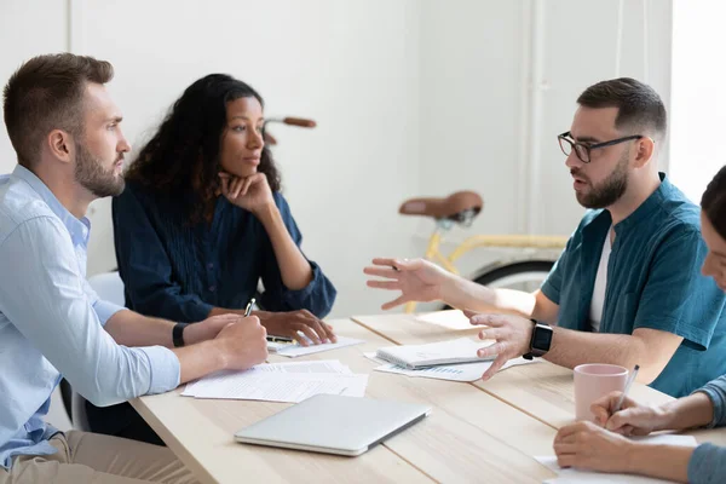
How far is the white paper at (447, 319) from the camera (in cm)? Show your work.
Endpoints: (416, 317), (478, 326)
Real span ≈ 16.7 cm
Span in the image = √((478 - 416)² + (326 - 317)²) = 63 px
Focal length ≈ 870 px
Depth = focal length × real span / span in the image = 870 × 16.7 / 63 = 230.6 cm
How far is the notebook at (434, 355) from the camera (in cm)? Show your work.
Endpoints: (377, 357), (492, 344)
Real span ≈ 25.1 cm
Span in the image = √((492 - 377)² + (357 - 344)²) = 116 px
Depth = focal length × real span / span in the image = 870 × 25.1 / 116 = 188.2 cm
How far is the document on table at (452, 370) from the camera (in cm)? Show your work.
Endpoints: (364, 355), (539, 362)
Real span ≈ 36.1 cm
Span in the image = √((539 - 364)² + (362 - 355)²) = 175 px
Depth = focal length × real span / span in the image = 870 × 36.1 / 175 = 179.5 cm
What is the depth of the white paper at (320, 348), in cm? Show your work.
Endpoints: (276, 353), (361, 339)
Real span ≈ 19.7 cm
Span in the image = √((361 - 276)² + (353 - 339)²) = 86 px
Depth = focal length × real span / span in the image = 870 × 19.7 / 86 = 199.3 cm
